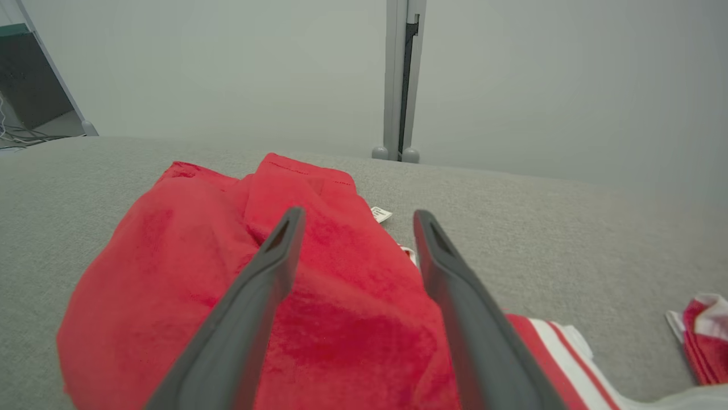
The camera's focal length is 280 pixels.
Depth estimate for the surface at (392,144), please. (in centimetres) 63.8
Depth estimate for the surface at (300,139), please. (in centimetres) 68.9
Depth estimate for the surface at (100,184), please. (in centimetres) 31.0
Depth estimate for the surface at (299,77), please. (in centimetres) 60.0
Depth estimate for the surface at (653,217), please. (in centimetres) 25.7
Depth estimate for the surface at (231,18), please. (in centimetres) 56.5
